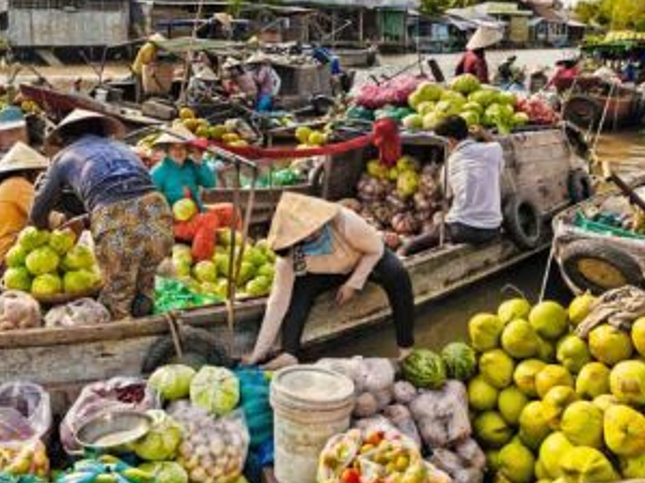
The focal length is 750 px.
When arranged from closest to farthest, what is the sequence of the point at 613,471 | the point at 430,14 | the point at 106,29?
the point at 613,471 → the point at 106,29 → the point at 430,14

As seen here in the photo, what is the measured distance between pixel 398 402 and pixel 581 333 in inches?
38.3

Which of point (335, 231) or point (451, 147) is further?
point (451, 147)

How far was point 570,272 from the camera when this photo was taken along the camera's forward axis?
6268 mm

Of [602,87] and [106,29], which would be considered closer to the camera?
[602,87]

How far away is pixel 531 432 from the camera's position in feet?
12.0

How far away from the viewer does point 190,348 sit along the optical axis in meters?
4.46

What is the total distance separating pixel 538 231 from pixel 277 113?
6.35 m

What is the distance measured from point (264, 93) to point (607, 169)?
9580 millimetres

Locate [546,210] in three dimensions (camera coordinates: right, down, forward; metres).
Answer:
(2.35, -0.34, 7.89)

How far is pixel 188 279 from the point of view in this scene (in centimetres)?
556

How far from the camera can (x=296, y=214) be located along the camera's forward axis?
4.18 meters

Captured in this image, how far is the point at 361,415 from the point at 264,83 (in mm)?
10603

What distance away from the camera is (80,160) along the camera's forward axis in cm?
453

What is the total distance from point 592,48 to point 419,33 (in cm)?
2628

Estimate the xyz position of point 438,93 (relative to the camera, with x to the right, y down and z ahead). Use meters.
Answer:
(1.22, -1.57, 7.81)

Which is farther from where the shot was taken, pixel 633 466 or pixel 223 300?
pixel 223 300

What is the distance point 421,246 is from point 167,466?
364cm

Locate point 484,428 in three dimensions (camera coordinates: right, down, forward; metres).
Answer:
(0.80, 0.92, 3.82)

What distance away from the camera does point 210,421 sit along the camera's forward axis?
3.60 meters

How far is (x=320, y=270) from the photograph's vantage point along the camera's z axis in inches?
176

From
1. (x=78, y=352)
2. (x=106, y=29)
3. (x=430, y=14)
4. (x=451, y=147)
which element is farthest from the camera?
(x=430, y=14)

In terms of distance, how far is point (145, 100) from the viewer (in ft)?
44.6
